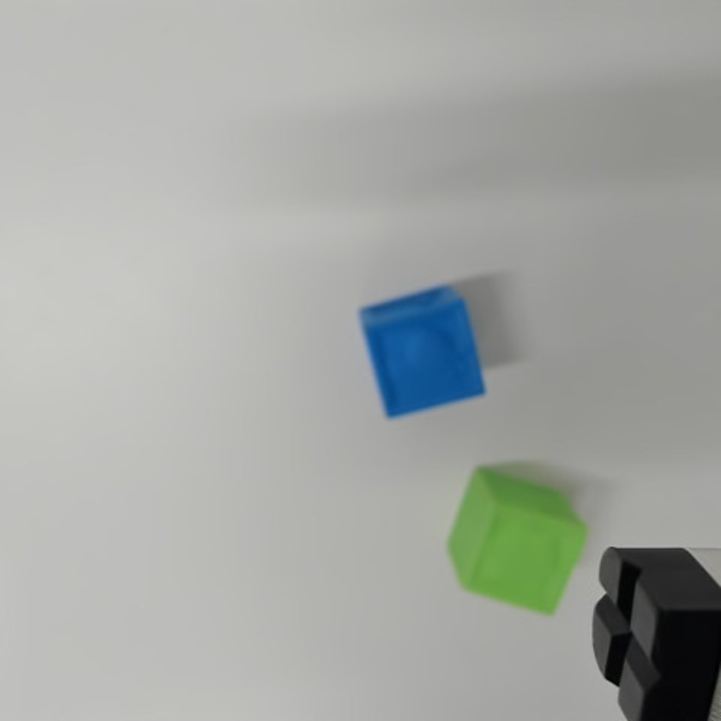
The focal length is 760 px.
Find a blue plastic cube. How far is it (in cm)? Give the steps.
Pixel: (418, 334)
Edge pixels: (409, 296), (437, 404)
Span in the image = sqrt((437 - 409)^2 + (404 - 296)^2) = 112 px
Actual span ≈ 6.2 cm
Distance from the camera = focal length * actual span / span in the image = 760 * 6.2 / 112 = 42.1 cm
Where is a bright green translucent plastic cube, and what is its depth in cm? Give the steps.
Pixel: (515, 541)
Edge pixels: (455, 521), (576, 561)
Span in the image = sqrt((576 - 455)^2 + (561 - 521)^2) = 127 px
Actual span ≈ 7.2 cm
Distance from the camera = focal length * actual span / span in the image = 760 * 7.2 / 127 = 43.1 cm
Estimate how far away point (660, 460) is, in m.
0.461
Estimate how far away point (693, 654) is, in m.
0.091
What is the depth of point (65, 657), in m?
0.498
